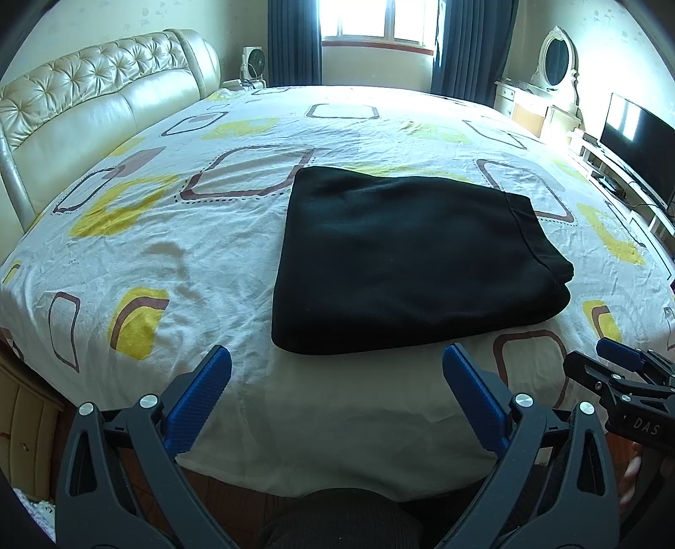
Estimate depth: the surface at (414,145).
Answer: ~19.3 in
What's the range from the camera to the surface at (151,284)?
Answer: ~8.8 in
In this image, is the surface at (238,258) over 5 in away from the camera? Reply YES or NO.
Answer: YES
distance camera the surface at (135,390)
Answer: ~5.8 in
Who's farther from the camera here, the surface at (260,457) or the surface at (214,158)?
Answer: The surface at (214,158)
How far does the camera sit from the surface at (372,229)?
Answer: ~8.8 in
